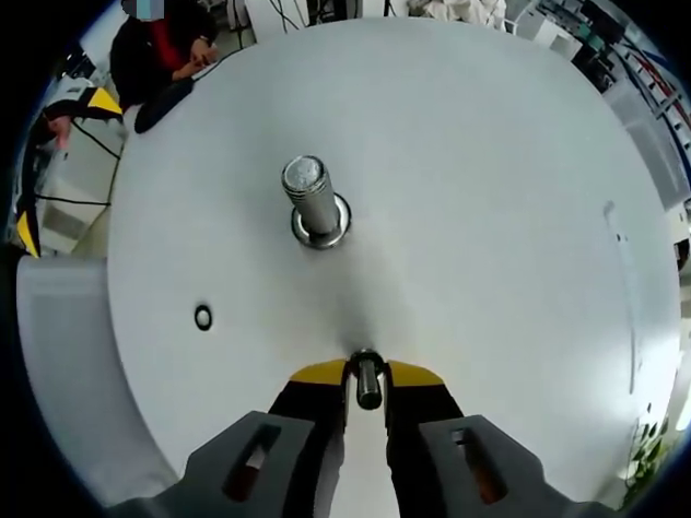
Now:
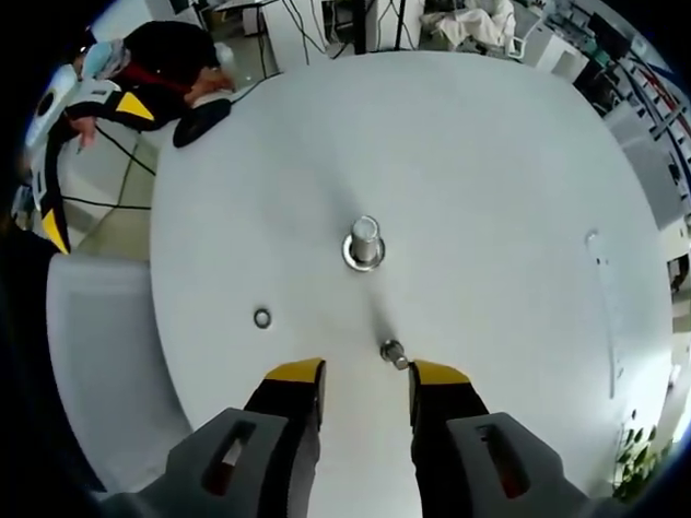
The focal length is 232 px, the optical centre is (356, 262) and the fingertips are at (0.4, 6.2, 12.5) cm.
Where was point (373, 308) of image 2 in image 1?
[337, 296]
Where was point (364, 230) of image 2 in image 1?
[301, 174]
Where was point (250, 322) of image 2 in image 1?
[192, 324]
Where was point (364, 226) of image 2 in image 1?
[300, 169]
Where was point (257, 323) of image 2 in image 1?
[198, 324]
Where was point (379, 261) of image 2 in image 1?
[344, 233]
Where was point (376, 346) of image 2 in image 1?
[338, 346]
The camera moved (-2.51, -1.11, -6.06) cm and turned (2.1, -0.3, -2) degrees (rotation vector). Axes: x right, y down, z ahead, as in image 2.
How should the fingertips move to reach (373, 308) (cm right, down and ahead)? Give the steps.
In image 1: (337, 296)
Lens distortion: small
Without the rotation = (337, 296) rotated by (-2.1, 0.3, 2) degrees = (337, 304)
Disparity in x = 337 - 373 = -36 px
Pixels from centre = 337 - 356 = -19 px
Depth = (focal length · move right - pixels from centre · move ahead) / disparity = (232 · (-2.51) - (-19) · (-6.06)) / (-36) = (-582.32 - 115.14) / (-36) = -697.46 / (-36) = 19.4 cm
Right of the camera = (x - centre x) · depth / focal length = (373 - 356) · 19.4 / 232 = 1.4 cm
Down from the camera = (y - centre y) · depth / focal length = (308 - 262) · 19.4 / 232 = 3.8 cm
Offset = (right, down, depth) - fingertips = (1.4, 3.8, 19.4) - (0.4, 6.2, 12.5) = (1.0, -2.4, 6.9) cm
Between the fingers? no
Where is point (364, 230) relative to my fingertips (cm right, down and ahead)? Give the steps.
In image 1: (301, 174)
Lens distortion: small
Without the rotation = (301, 174) rotated by (-2.1, 0.3, 2) degrees = (306, 182)
Disparity in x = 306 - 364 = -58 px
Pixels from centre = 306 - 356 = -50 px
Depth = (focal length · move right - pixels from centre · move ahead) / disparity = (232 · (-2.51) - (-50) · (-6.06)) / (-58) = (-582.32 - 303) / (-58) = -885.32 / (-58) = 15.3 cm
Right of the camera = (x - centre x) · depth / focal length = (364 - 356) · 15.3 / 232 = 0.5 cm
Down from the camera = (y - centre y) · depth / focal length = (230 - 262) · 15.3 / 232 = -2.1 cm
Offset = (right, down, depth) - fingertips = (0.5, -2.1, 15.3) - (0.4, 6.2, 12.5) = (0.1, -8.3, 2.8) cm
Between the fingers? no
